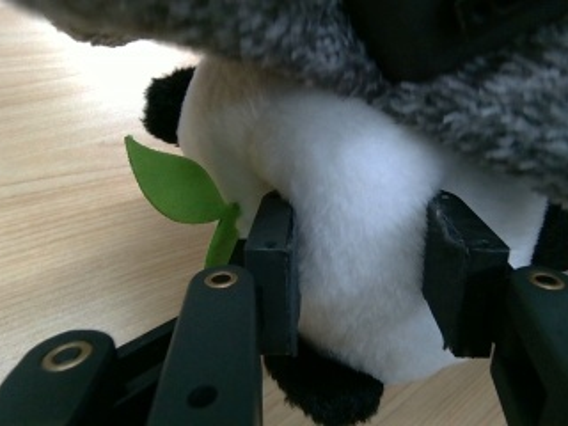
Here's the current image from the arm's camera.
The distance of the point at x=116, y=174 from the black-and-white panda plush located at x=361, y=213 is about 13 cm.
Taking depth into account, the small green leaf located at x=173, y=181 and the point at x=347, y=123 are 6 cm apart.
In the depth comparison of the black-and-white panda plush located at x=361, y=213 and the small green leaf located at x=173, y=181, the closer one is the black-and-white panda plush.
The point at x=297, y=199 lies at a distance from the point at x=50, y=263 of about 11 cm.
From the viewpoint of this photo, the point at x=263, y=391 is 15 cm away.
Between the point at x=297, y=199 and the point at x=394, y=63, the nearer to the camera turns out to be the point at x=394, y=63.
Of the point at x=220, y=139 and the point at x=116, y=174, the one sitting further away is the point at x=116, y=174.
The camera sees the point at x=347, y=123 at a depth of 9 cm.
